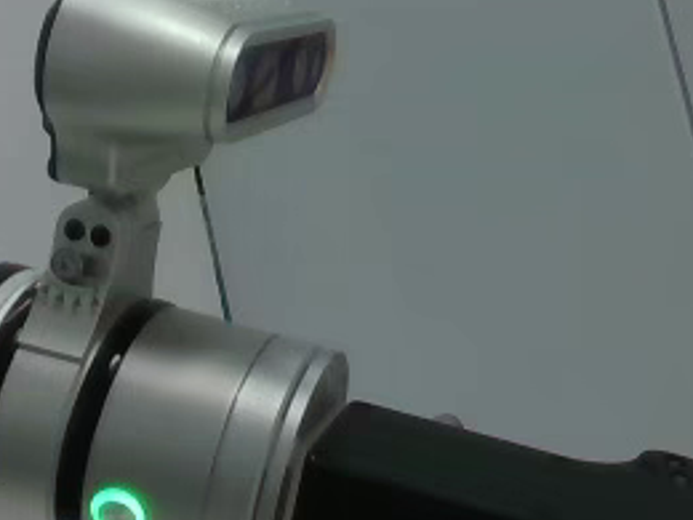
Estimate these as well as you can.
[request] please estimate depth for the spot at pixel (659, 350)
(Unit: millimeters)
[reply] The spot at pixel (659, 350) sits about 761 millimeters away.
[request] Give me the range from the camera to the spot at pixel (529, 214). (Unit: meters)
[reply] It's about 0.822 meters away.
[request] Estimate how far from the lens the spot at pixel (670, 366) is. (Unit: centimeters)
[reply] Approximately 75.6 centimeters.
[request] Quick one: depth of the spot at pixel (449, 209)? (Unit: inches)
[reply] It's 34.3 inches away.
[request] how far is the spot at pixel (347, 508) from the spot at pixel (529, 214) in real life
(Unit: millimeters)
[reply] Roughly 423 millimeters in a straight line.
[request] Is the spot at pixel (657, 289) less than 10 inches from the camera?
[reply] nope
